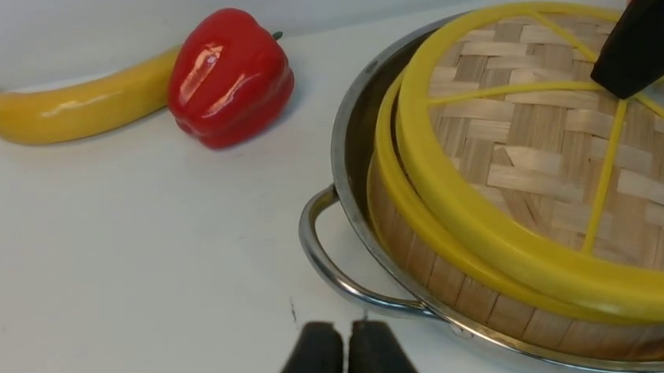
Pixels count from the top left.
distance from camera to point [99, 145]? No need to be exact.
about 514 mm

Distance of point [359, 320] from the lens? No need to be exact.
about 413 mm

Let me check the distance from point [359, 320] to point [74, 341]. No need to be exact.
about 163 mm

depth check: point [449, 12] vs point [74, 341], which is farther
point [449, 12]

